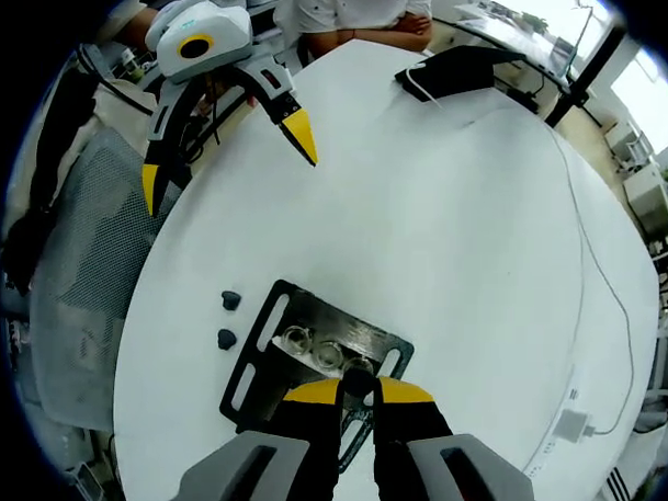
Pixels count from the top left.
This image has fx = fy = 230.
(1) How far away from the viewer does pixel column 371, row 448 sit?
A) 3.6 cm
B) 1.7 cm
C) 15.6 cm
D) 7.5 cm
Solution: C) 15.6 cm
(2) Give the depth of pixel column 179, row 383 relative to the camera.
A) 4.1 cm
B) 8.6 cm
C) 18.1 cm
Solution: C) 18.1 cm
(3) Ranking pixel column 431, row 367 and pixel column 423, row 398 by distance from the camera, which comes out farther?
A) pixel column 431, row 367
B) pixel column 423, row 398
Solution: A) pixel column 431, row 367
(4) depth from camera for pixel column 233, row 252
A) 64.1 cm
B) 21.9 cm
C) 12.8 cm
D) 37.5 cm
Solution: B) 21.9 cm
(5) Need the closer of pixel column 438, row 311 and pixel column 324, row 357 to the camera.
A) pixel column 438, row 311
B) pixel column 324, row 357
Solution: B) pixel column 324, row 357
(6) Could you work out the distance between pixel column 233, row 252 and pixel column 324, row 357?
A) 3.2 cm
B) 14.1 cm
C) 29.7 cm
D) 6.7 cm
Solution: B) 14.1 cm
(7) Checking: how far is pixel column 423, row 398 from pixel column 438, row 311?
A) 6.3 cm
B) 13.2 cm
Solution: B) 13.2 cm
